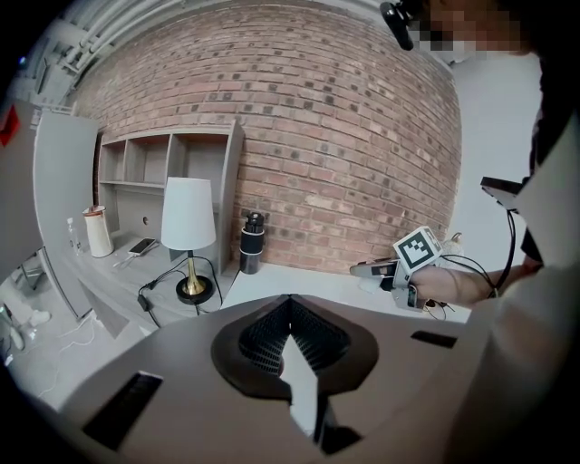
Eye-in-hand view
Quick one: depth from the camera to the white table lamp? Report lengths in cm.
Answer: roughly 29.2 centimeters
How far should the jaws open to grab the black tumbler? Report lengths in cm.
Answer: roughly 8.8 centimeters
